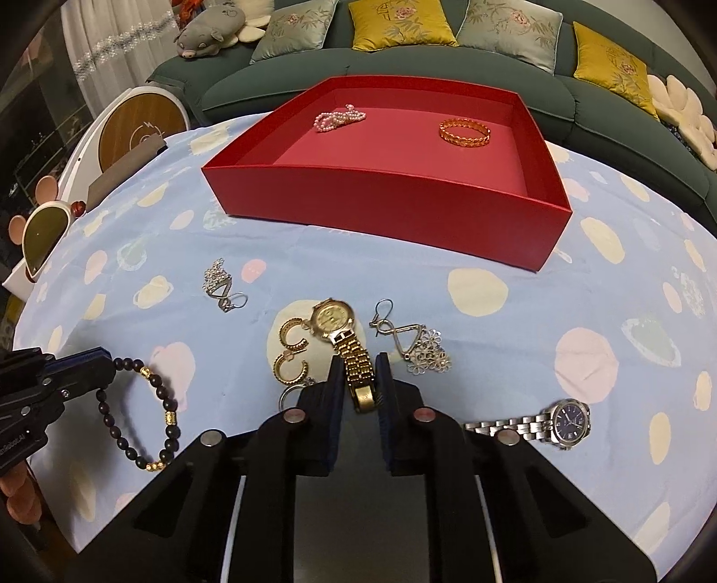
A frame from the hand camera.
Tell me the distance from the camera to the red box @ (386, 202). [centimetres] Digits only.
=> 14.5
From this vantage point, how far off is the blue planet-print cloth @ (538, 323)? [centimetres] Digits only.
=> 12.6
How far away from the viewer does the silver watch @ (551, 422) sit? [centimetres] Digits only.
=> 9.4
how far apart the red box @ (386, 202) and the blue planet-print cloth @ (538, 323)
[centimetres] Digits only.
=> 10.7
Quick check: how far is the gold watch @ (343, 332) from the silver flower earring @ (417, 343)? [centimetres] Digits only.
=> 3.7
